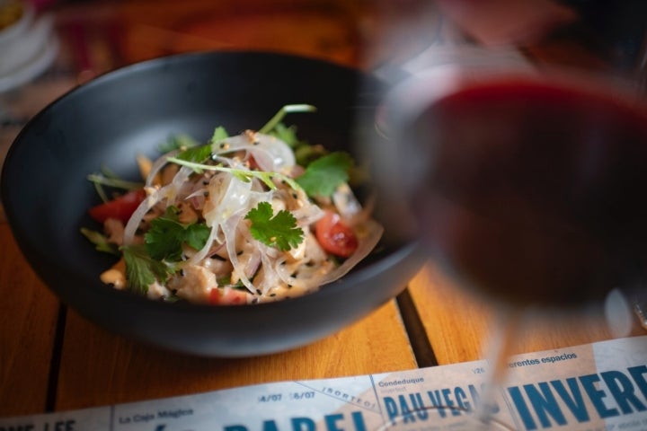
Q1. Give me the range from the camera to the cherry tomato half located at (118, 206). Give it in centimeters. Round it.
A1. The depth is 48 cm.

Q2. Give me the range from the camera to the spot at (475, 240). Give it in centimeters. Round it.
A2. The depth is 34 cm.

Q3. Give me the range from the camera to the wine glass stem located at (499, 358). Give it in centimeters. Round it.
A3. The depth is 38 cm.

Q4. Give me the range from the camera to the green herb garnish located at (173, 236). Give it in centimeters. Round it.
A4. The depth is 44 cm.

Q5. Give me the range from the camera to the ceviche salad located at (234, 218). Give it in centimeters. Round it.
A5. The depth is 45 cm.

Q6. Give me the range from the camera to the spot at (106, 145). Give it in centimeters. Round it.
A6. The depth is 51 cm.

